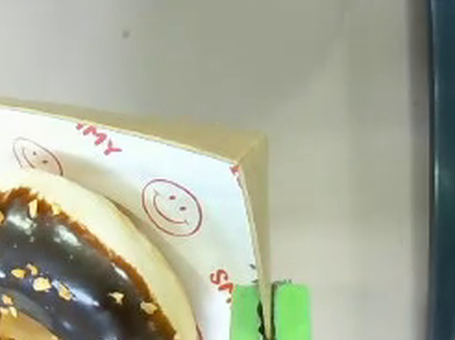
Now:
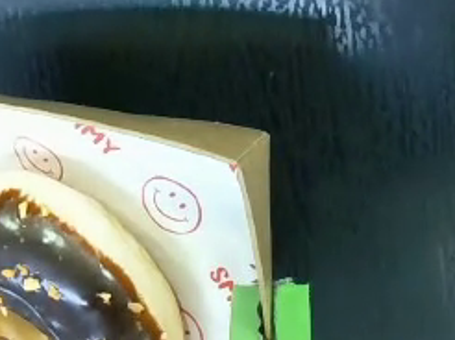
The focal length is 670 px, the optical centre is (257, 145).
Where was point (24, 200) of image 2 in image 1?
moved
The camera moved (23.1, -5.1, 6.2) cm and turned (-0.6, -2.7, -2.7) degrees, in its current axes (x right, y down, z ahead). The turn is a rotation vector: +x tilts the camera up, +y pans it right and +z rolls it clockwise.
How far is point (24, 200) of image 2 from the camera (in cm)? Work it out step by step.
In image 1: it moved, so can't triangulate
Estimated depth ~ 14.7 cm
